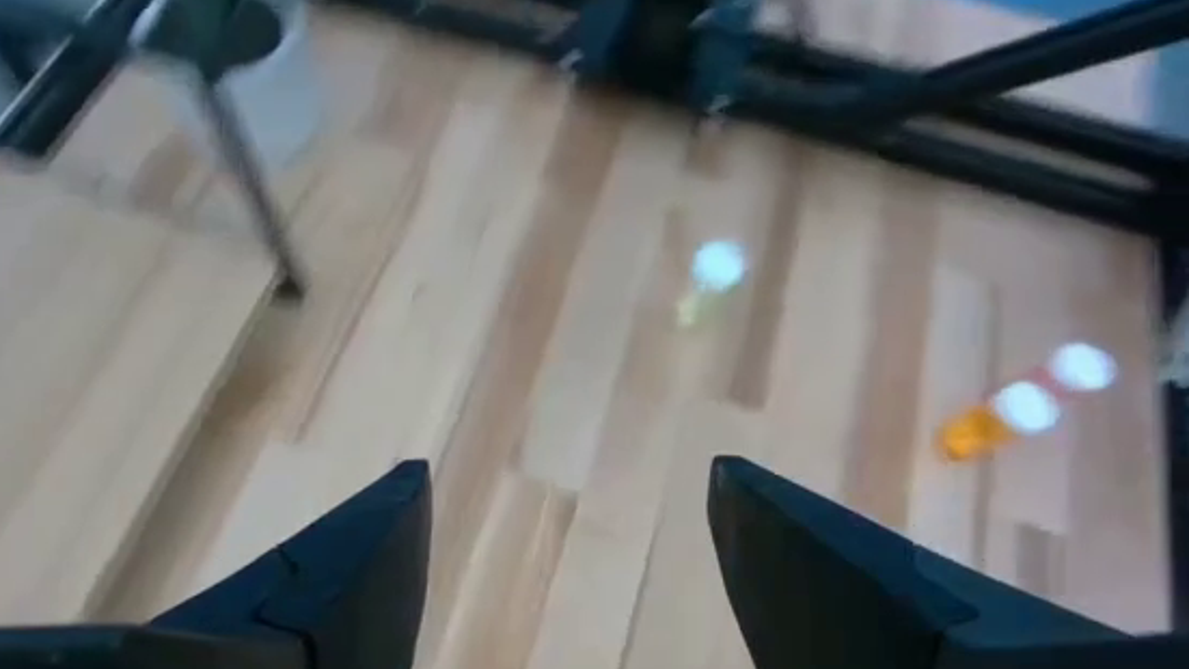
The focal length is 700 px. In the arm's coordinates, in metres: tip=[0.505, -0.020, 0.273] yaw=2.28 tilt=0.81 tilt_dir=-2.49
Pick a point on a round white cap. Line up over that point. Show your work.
Round white cap: at (1023, 404)
Going straight down, the gripper lands at: (493, 647)
Error right in the image ≈ 0.264 m
Error up in the image ≈ 0.108 m
Image right, in the arm's axes = (cos(yaw), sin(yaw)) = (cos(2.28), sin(2.28)) = (-0.651, 0.759)
Image up, in the arm's axes = (-sin(yaw), cos(yaw)) = (-0.759, -0.651)
Move = error right × image right + error up × image up = 0.264 × (-0.651, 0.759) + 0.108 × (-0.759, -0.651) = (-0.254, 0.130) m
Target = tip + move = (0.505, -0.020) + (-0.254, 0.130) = (0.251, 0.110) m
Length of the move = √((-0.254)² + 0.130²) = 0.285 m
Already lined up (within 0.02 m)? 0.285 ≥ 0.02, so no
